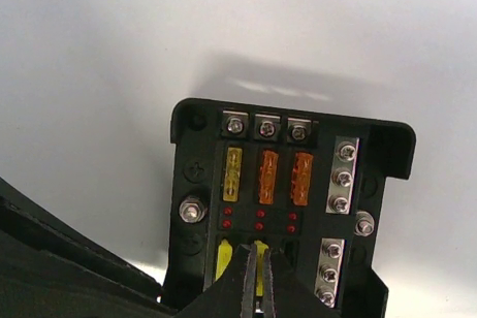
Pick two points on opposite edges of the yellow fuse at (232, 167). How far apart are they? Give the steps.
Physical size ≈ 1.9 cm
Edges: (229, 201), (234, 148)
Apparent size = √((234 - 229)² + (201 - 148)²) = 53 px
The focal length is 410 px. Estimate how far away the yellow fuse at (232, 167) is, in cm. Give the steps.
Distance = focal length × physical size / apparent size = 410 × 1.9 / 53 = 14.7 cm
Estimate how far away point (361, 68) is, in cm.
16.4
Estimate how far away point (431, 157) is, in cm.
17.7
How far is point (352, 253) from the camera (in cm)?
16.3
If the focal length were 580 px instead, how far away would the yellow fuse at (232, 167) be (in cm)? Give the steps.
Distance = focal length × physical size / apparent size = 580 × 1.9 / 53 = 20.8 cm
